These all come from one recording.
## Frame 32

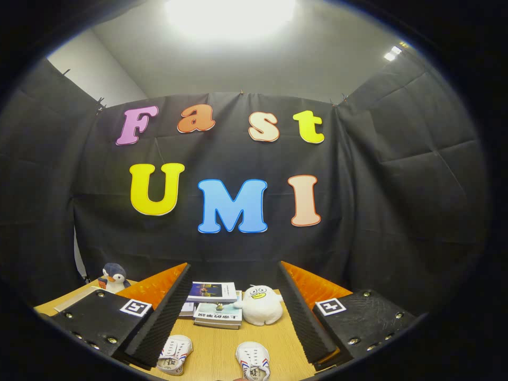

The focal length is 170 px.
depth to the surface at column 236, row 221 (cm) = 89
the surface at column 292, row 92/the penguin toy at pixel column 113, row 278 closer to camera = penguin toy at pixel column 113, row 278
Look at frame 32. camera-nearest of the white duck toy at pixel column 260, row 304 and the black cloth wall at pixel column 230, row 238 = white duck toy
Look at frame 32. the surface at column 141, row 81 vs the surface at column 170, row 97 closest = surface at column 170, row 97
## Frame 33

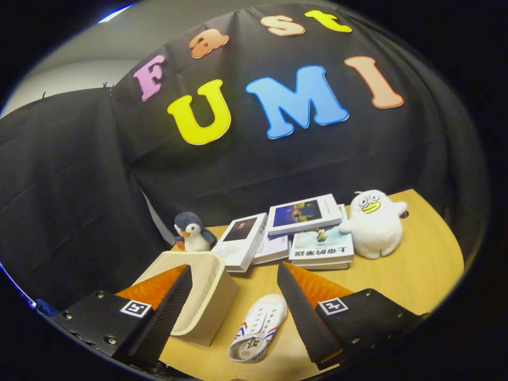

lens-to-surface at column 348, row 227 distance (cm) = 41
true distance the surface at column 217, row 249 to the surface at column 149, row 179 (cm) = 81
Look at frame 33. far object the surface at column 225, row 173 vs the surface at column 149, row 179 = surface at column 149, row 179
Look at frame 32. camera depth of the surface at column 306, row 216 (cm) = 91
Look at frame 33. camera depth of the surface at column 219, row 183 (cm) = 89
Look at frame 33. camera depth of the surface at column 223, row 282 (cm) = 36
